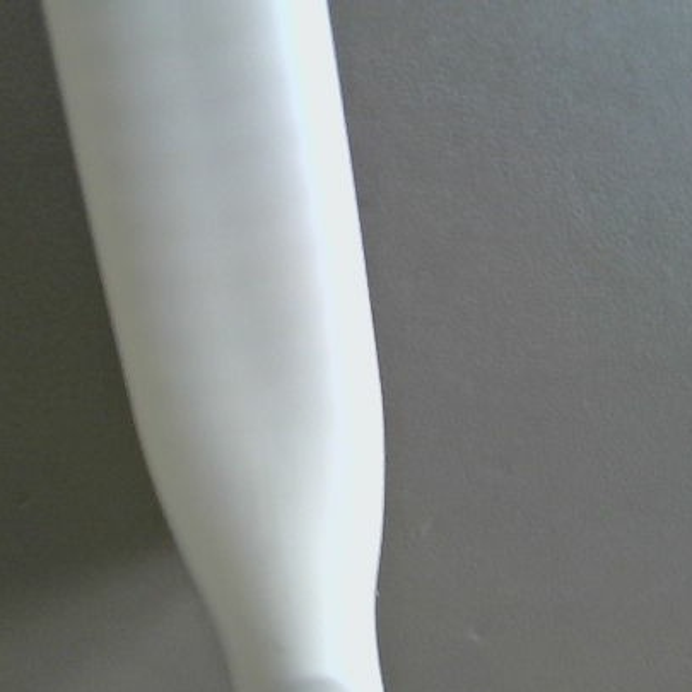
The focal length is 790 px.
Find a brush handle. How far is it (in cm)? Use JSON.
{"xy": [205, 111], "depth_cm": 10.8}
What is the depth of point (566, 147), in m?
0.170
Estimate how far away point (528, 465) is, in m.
0.182
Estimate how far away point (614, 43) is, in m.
0.166
